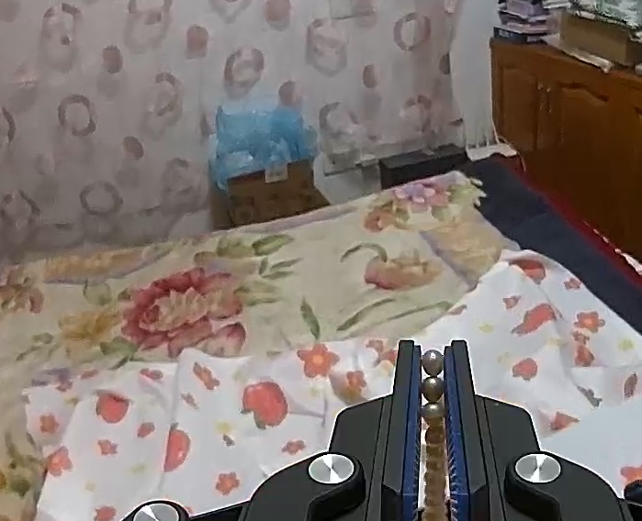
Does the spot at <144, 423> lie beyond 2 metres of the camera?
No
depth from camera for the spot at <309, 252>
1.27 metres
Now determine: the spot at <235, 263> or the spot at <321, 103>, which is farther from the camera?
The spot at <321, 103>
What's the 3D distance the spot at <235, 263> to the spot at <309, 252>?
0.17 metres
